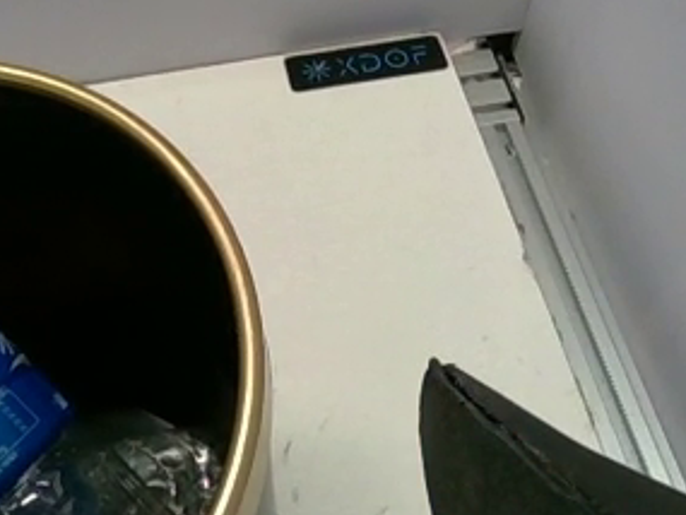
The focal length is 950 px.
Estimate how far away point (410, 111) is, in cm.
63.4
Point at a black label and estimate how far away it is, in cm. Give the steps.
Pixel: (364, 66)
Edges: (286, 75), (443, 51)
Size in the image = √((443 - 286)² + (75 - 51)²) = 159 px
Actual size ≈ 11.2 cm
Distance = focal length × actual size / size in the image = 950 × 11.2 / 159 = 66.9 cm
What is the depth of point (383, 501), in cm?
49.7
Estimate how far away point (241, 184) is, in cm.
61.3
